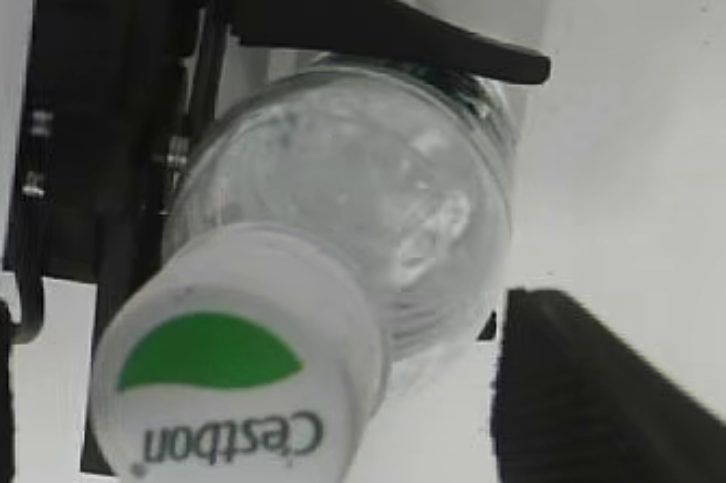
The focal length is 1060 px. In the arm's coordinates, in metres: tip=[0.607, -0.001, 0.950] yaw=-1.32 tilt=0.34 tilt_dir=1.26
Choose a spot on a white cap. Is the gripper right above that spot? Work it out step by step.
White cap: pixel (241, 371)
Spot straight below the gripper: (257, 371)
Error right in the picture ≈ 0.002 m
Error up in the picture ≈ 0.006 m
Picture right, in the arm's axes = (cos(yaw), sin(yaw)) = (cos(-1.32), sin(-1.32)) = (0.248, -0.969)
Picture up, in the arm's axes = (-sin(yaw), cos(yaw)) = (0.969, 0.248)
Move = error right × picture right + error up × picture up = 0.002 × (0.248, -0.969) + 0.006 × (0.969, 0.248) = (0.006, 0.000) m
New position = tip + move = (0.607, -0.001) + (0.006, 0.000) = (0.613, -0.001) m
Length of the move = √(0.006² + 0.000²) = 0.006 m
Lined up (within 0.02 m)? 0.006 < 0.02, so yes
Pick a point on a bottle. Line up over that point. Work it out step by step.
Bottle: pixel (341, 222)
Spot straight below the gripper: (257, 371)
Error right in the picture ≈ 0.001 m
Error up in the picture ≈ 0.004 m
Picture right, in the arm's axes = (cos(yaw), sin(yaw)) = (cos(-1.32), sin(-1.32)) = (0.248, -0.969)
Picture up, in the arm's axes = (-sin(yaw), cos(yaw)) = (0.969, 0.248)
Move = error right × picture right + error up × picture up = 0.001 × (0.248, -0.969) + 0.004 × (0.969, 0.248) = (0.004, 0.000) m
New position = tip + move = (0.607, -0.001) + (0.004, 0.000) = (0.611, -0.001) m
Length of the move = √(0.004² + 0.000²) = 0.004 m
Lined up before moving (within 0.02 m)? 0.004 < 0.02, so yes
